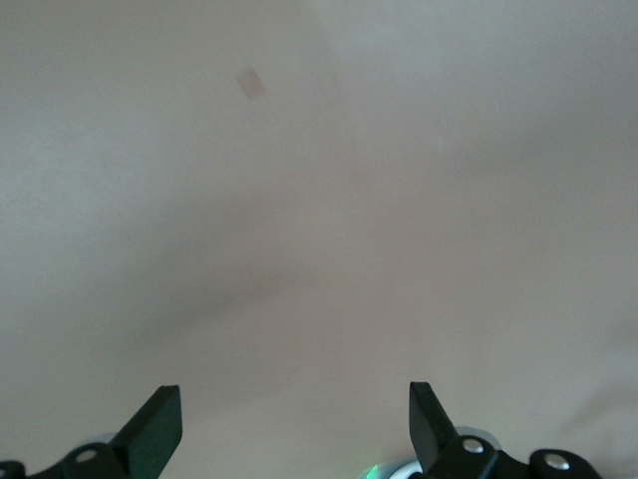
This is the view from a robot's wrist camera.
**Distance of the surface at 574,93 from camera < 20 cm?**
no

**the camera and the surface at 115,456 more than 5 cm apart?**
yes

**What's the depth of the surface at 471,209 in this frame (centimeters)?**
52.4

